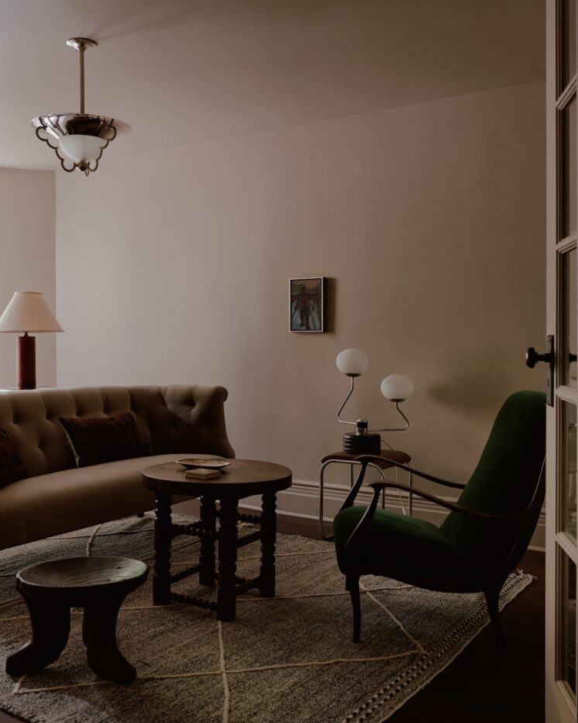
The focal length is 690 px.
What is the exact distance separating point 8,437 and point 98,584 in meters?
1.46

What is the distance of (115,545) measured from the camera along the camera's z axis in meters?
3.83

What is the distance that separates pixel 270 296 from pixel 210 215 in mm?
826

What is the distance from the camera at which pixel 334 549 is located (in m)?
3.91

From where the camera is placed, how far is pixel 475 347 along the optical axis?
4.09 metres

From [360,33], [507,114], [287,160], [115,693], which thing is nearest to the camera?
[115,693]

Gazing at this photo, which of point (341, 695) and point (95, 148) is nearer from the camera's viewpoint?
point (341, 695)

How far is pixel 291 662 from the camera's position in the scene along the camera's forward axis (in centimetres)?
242

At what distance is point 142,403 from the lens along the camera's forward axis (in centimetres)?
446

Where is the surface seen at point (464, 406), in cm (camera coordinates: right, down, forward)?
(105, 27, 413)

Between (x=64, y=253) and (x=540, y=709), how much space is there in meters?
5.16

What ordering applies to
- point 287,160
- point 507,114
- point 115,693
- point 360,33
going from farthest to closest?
point 287,160 → point 507,114 → point 360,33 → point 115,693

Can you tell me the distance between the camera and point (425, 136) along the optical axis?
4.23 meters

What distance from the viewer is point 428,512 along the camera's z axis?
13.9 feet

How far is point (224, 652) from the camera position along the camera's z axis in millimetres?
2495

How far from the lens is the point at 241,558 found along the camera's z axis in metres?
3.65

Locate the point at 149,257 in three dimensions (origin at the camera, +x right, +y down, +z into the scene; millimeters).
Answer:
(-1118, -834, 5484)

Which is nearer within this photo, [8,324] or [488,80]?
[488,80]

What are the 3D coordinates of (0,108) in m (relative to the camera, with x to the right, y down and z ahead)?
(-1.88, -1.65, 4.47)

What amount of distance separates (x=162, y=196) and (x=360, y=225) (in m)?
1.78

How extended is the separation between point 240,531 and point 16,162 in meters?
3.80

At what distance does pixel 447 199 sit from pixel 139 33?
198 cm
